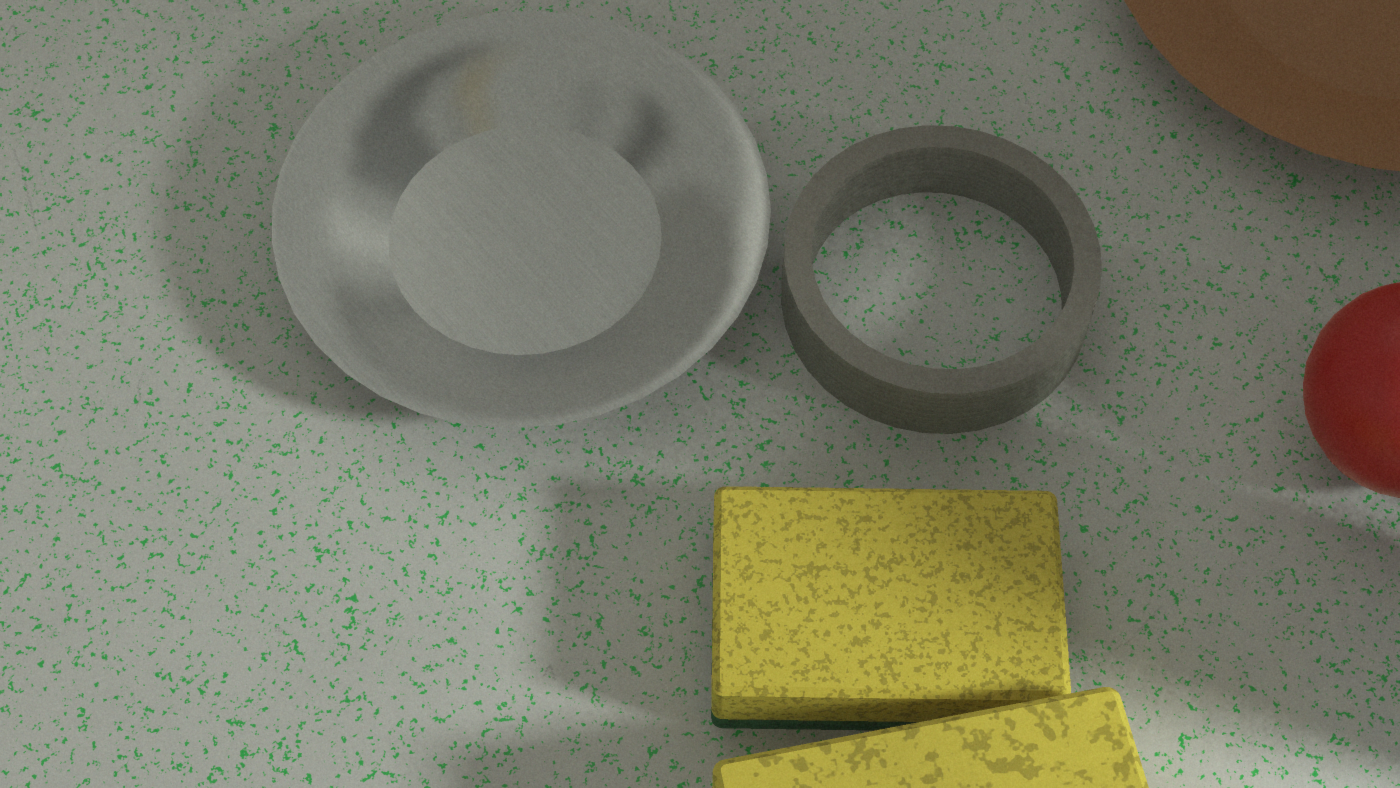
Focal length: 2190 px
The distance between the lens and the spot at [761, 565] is 58.2 cm.
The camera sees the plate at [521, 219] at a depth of 66.2 cm.
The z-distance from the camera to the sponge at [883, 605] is 57.6 cm.
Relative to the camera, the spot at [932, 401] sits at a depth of 61.5 cm.
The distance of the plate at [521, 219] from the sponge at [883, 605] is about 17.2 cm.
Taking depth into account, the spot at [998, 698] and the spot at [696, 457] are 11.7 cm apart.
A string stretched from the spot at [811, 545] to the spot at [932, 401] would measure 6.0 cm.
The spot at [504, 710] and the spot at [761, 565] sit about 8.0 cm from each other.
